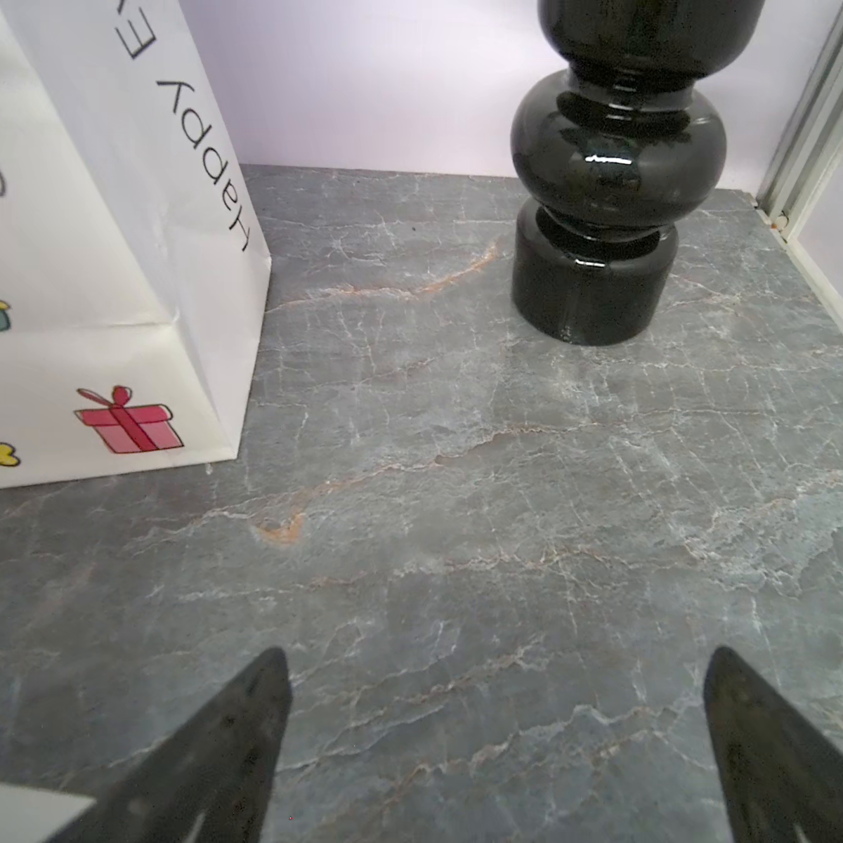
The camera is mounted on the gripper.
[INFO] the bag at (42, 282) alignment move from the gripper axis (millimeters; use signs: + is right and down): -132, -57
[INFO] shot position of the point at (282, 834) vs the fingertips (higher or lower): lower
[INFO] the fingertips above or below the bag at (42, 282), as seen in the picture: below
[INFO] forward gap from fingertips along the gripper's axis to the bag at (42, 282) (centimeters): 7
